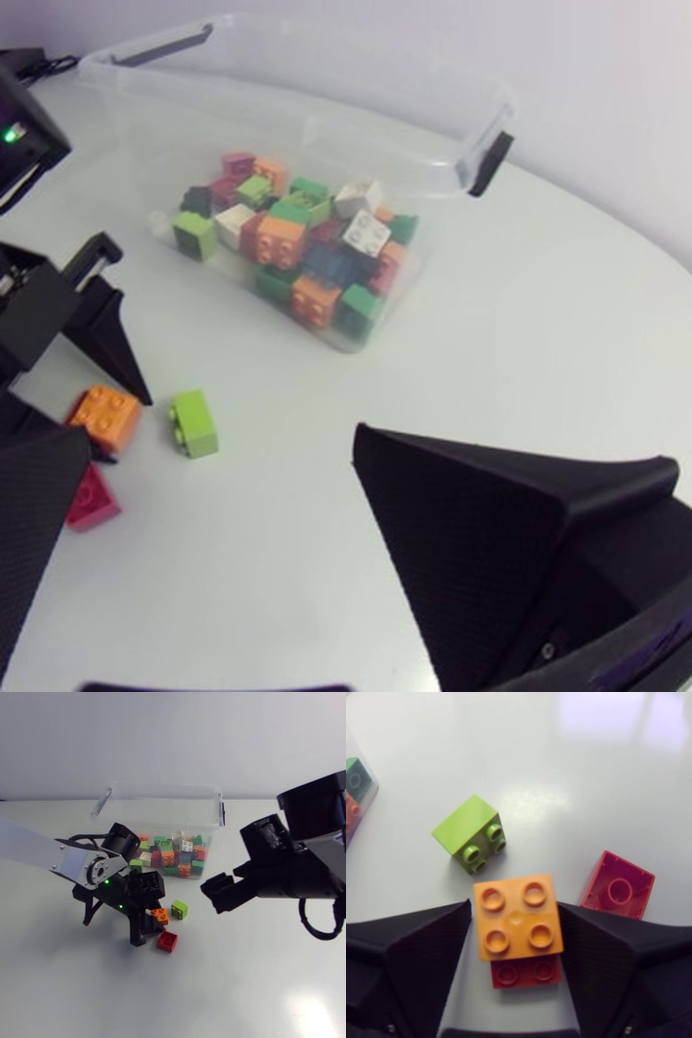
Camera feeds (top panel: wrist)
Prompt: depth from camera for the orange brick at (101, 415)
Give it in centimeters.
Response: 22.3cm

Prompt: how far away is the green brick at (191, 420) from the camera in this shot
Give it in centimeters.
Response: 24.2cm

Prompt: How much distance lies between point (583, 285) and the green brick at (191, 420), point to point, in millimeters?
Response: 417mm

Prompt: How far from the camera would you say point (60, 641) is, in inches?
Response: 6.7in

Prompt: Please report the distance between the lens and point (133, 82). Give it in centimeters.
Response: 20.8cm

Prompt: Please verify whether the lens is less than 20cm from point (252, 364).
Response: nope

